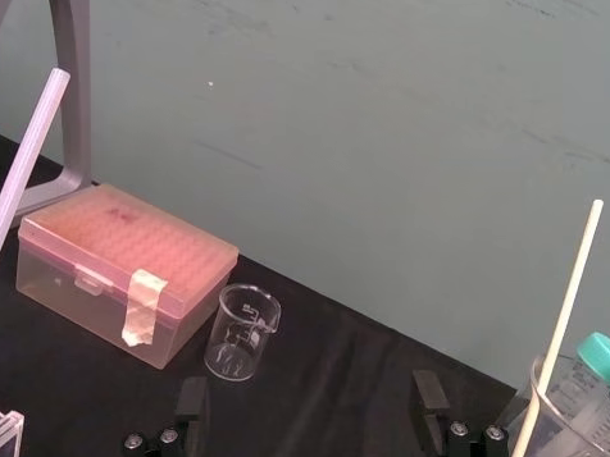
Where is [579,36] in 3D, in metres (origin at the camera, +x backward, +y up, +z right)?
(-0.558, 0.211, 0.301)

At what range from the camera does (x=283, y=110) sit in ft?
2.212

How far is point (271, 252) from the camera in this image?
75.6 cm

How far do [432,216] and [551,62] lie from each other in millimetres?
228

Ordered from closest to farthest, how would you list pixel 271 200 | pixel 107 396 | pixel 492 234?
pixel 107 396
pixel 492 234
pixel 271 200

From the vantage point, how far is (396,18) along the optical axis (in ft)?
1.965

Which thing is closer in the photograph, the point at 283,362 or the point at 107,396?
the point at 107,396

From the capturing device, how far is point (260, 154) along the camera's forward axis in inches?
27.76

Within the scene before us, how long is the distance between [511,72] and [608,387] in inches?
17.01

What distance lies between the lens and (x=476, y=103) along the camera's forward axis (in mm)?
609

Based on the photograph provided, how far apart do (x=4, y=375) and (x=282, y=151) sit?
0.490 meters

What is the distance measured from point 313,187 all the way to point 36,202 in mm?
393

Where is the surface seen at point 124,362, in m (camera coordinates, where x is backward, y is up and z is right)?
(-0.297, -0.080, -0.107)

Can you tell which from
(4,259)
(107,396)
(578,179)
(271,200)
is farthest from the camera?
(271,200)

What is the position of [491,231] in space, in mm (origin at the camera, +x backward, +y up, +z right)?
(-658, -3, 238)

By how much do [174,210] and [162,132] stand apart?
12.2cm

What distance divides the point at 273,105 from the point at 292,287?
1.077ft

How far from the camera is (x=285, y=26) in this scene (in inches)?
24.98

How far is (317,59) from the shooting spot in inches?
25.18

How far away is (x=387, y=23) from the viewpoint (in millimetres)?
603

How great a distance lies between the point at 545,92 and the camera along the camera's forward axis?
1.922 feet

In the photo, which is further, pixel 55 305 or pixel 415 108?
pixel 415 108
